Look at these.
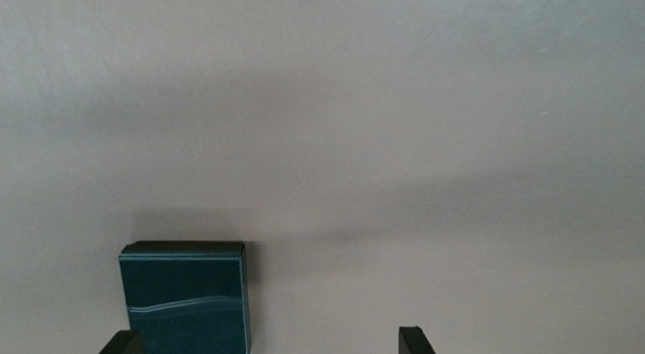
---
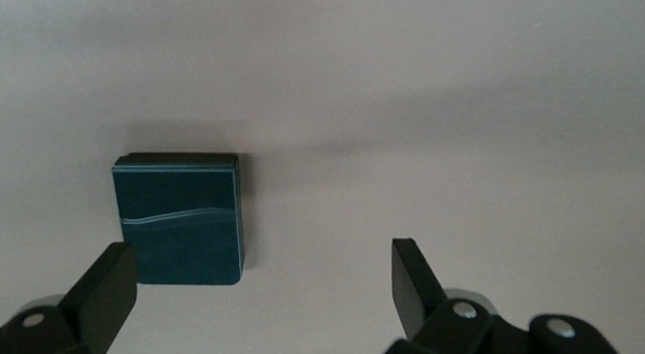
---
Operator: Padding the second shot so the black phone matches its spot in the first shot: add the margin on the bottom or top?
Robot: Top
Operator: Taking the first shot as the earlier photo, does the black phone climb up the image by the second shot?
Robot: Yes
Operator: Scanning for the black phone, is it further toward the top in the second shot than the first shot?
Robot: Yes
